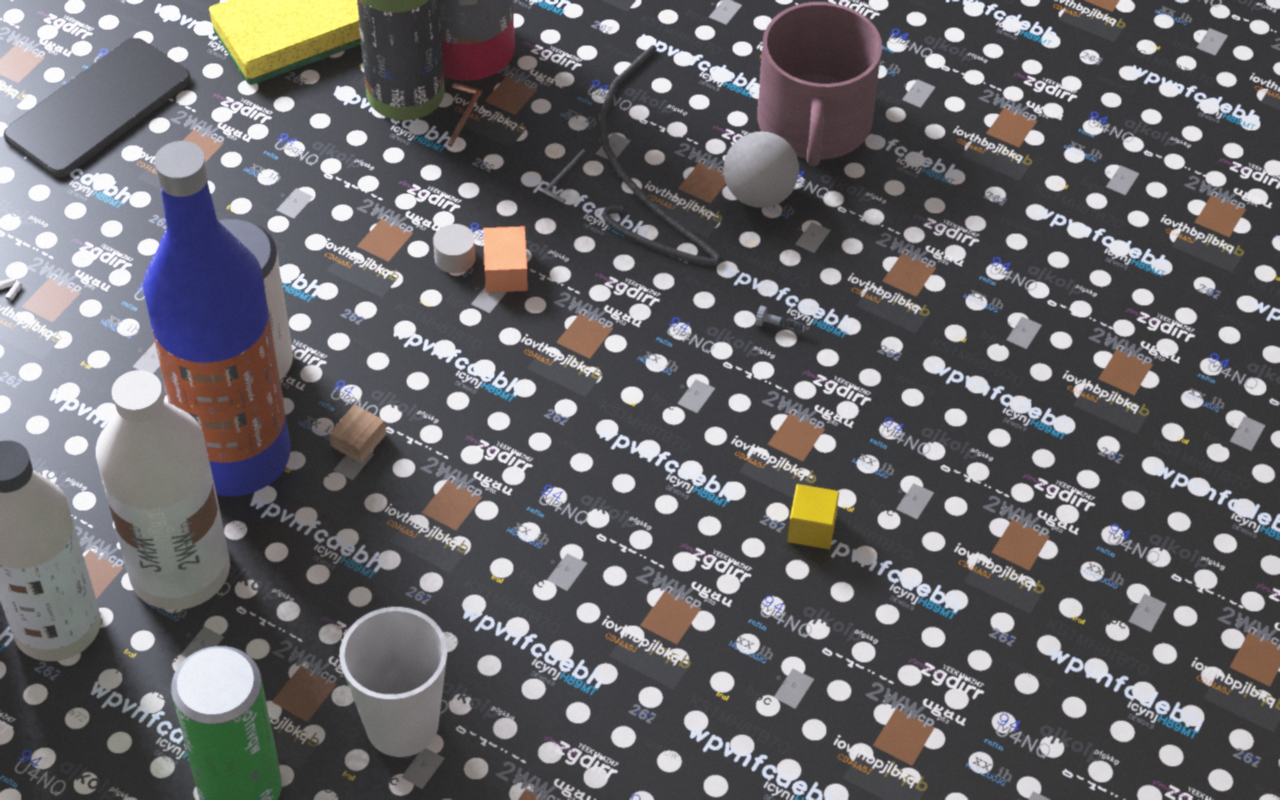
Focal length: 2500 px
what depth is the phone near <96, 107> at 1.93 m, roughly.
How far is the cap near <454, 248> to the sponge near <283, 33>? Estimated: 0.26 m.
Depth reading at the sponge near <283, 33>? About 1.96 m from the camera.
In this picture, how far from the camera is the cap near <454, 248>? Somewhere near 1.84 m.
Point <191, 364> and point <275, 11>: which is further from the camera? Point <275, 11>, by depth.
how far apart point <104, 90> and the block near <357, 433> Approximately 0.40 m.
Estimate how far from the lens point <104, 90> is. About 1.95 m from the camera.
